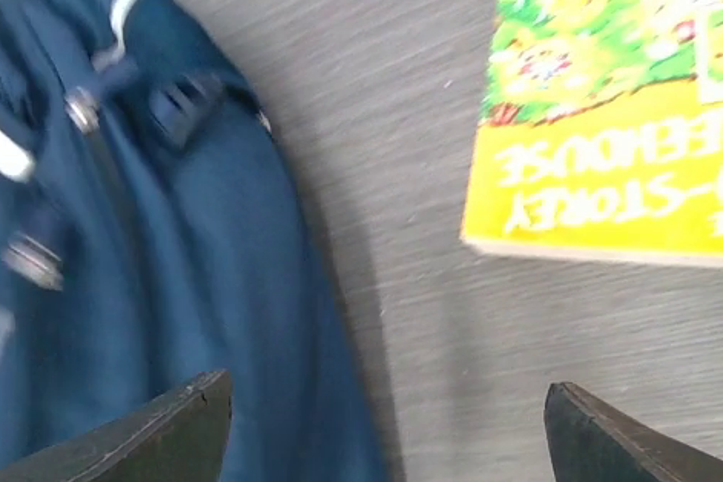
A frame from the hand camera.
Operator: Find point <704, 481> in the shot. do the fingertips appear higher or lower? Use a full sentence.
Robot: In the shot, the fingertips appear higher than point <704, 481>.
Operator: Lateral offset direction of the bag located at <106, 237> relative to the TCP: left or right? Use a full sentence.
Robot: Relative to the end effector, the bag located at <106, 237> falls on the left.
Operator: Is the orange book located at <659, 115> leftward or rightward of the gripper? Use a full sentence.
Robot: In the photo, the orange book located at <659, 115> is found to the right of the gripper.
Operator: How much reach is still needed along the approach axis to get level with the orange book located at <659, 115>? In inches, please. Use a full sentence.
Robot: The approach depth from the fingertips to the orange book located at <659, 115> is about 5.0 inches.
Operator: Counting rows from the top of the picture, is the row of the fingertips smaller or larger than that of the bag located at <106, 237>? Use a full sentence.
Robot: The row number is larger for the fingertips.
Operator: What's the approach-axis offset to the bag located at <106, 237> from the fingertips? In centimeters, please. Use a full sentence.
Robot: The along-axis distance from the fingertips to the bag located at <106, 237> works out to 9.8 centimeters.
